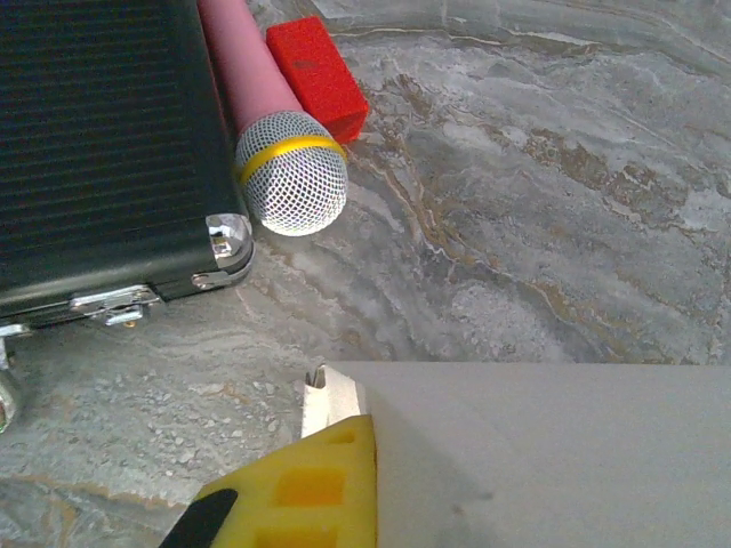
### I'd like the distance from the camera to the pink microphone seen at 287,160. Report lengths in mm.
186 mm

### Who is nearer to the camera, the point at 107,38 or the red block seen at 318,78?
The point at 107,38

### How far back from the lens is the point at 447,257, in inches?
9.7 in

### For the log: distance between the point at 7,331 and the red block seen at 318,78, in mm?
171 mm

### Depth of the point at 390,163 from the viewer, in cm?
25.5 cm

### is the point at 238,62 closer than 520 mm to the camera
Yes

